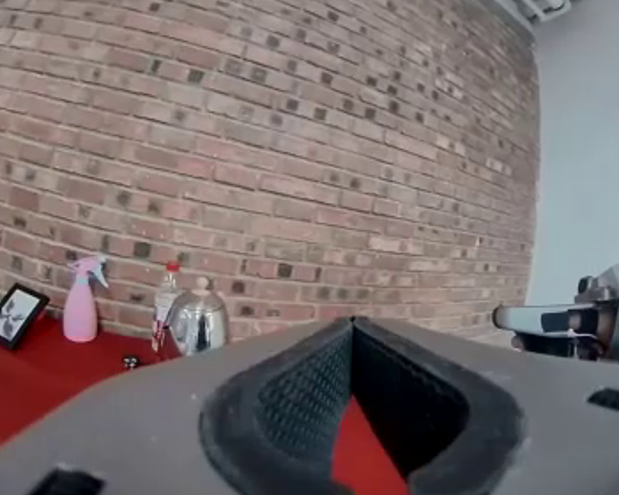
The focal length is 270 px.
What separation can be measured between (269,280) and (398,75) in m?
0.805

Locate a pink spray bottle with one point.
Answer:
(85,299)

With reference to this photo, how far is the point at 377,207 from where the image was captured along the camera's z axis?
32.43 inches

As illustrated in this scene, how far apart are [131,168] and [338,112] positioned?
59.7 cm

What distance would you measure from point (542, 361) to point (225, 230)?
0.703 m

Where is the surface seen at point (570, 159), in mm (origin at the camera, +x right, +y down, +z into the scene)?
(1384, -401, 974)

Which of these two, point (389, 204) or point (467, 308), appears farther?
point (467, 308)

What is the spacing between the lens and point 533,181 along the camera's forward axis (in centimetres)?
110.4

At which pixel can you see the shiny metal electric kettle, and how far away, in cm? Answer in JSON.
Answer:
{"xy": [195, 322], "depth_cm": 50.8}

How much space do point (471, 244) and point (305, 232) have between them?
2.357ft

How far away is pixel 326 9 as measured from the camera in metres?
0.647

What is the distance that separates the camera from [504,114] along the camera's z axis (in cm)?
96.6

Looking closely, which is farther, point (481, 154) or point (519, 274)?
point (519, 274)

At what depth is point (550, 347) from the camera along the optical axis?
218 mm

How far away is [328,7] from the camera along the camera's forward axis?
64.7cm

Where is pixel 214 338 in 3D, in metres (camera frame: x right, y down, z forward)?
(-0.186, 0.183, 0.526)

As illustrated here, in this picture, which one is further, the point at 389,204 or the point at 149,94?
the point at 389,204

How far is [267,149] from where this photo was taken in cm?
69.2

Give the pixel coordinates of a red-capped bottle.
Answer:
[167, 303]

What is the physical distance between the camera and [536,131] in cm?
107.4
